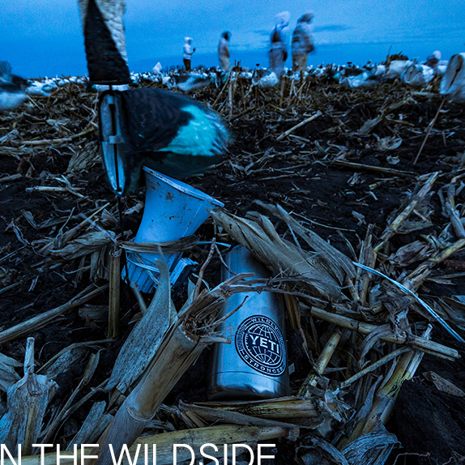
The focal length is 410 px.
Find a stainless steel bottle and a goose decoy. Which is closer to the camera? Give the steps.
Stainless steel bottle: at (249, 339), depth ≈ 62.9 cm
Goose decoy: at (139, 109), depth ≈ 71.2 cm
Comparison: 62.9 < 71.2
Answer: stainless steel bottle
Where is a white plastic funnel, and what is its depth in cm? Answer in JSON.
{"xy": [166, 226], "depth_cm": 84.4}
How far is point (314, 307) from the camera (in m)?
0.751
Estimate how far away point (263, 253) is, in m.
0.744
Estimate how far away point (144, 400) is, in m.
0.469
